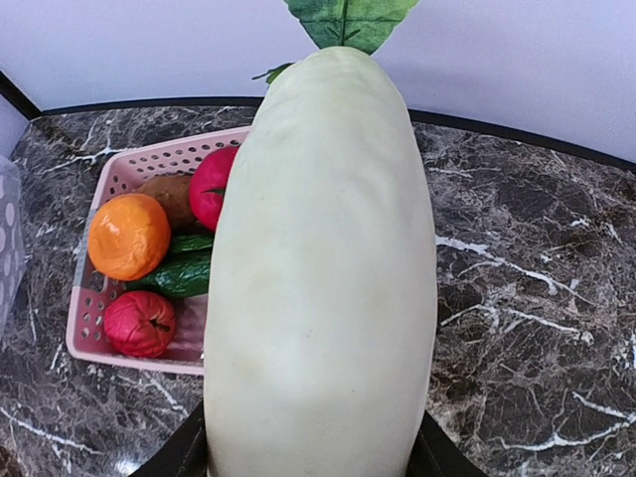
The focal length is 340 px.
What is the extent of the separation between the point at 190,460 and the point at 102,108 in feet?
2.028

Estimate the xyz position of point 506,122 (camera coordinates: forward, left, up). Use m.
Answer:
(0.351, -0.241, 0.142)

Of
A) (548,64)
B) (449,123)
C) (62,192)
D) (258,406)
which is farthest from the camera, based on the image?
(62,192)

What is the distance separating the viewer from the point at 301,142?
0.085m

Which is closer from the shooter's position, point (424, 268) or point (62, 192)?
point (424, 268)

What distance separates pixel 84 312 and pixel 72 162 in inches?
12.88

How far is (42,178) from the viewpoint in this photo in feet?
1.507

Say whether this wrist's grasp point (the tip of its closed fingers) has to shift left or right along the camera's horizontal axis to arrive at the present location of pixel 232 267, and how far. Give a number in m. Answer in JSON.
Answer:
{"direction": "left", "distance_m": 0.018}

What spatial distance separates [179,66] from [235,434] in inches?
19.24

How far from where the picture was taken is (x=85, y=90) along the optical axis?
1.660ft

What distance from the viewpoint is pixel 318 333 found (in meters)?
0.062

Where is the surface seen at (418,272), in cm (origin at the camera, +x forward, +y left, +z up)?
(7.4, -2.5, -0.8)

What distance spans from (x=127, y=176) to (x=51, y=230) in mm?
209

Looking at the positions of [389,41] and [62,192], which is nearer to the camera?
[389,41]

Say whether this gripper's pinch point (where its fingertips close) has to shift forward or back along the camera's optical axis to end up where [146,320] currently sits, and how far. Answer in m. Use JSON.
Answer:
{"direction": "forward", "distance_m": 0.174}

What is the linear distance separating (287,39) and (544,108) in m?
0.312

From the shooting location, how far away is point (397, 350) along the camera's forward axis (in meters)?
0.064

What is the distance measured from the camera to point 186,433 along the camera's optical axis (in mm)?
72

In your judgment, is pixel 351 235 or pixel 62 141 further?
pixel 62 141

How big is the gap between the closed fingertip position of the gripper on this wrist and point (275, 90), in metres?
0.106

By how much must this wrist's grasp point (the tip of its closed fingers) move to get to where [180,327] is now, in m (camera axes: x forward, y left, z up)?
(0.221, 0.128, -0.036)

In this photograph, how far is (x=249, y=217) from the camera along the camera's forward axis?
0.079m

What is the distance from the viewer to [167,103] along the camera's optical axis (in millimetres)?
459

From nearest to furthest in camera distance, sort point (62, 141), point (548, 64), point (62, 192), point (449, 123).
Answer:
point (548, 64) < point (449, 123) < point (62, 192) < point (62, 141)

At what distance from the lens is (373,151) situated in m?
0.083

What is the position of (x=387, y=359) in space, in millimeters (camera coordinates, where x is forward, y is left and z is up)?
(63, -15, -24)

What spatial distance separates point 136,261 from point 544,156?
0.441m
